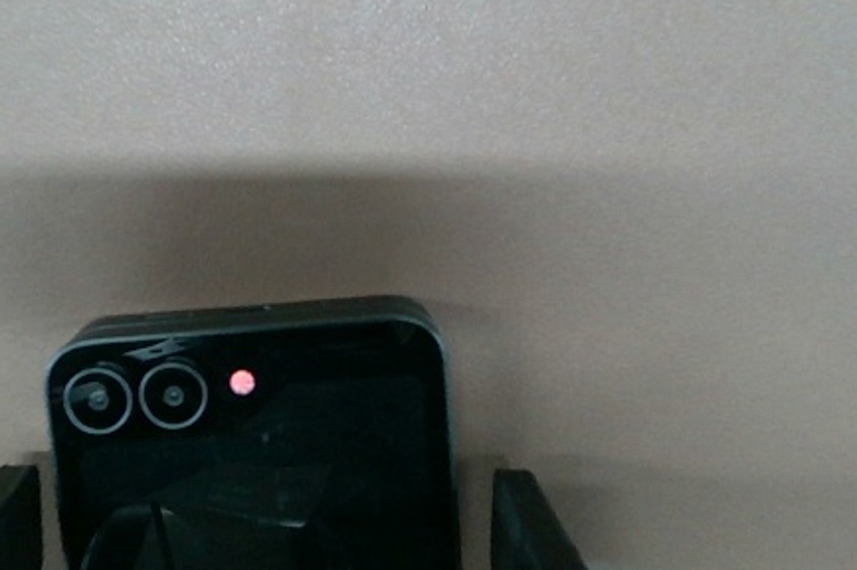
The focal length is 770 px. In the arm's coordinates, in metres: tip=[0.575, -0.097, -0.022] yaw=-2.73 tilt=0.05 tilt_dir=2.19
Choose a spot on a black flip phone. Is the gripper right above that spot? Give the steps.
Black flip phone: pixel (256, 493)
Spot straight below the gripper: (268, 486)
Gap right in the image: about 0.000 m
Gap up in the image: about 0.017 m
Image right, in the arm's axes = (cos(yaw), sin(yaw)) = (cos(-2.73), sin(-2.73)) = (-0.916, -0.400)
Image up, in the arm's axes = (-sin(yaw), cos(yaw)) = (0.400, -0.916)
Move = gap right * image right + gap up * image up = 0.000 * (-0.916, -0.400) + 0.017 * (0.400, -0.916) = (0.007, -0.016) m
Goal = tip + move = (0.575, -0.097) + (0.007, -0.016) = (0.582, -0.113) m
Length of the move = sqrt(0.007^2 + (-0.016)^2) = 0.017 m
Lined up (within 0.02 m)? 0.017 < 0.02, so yes
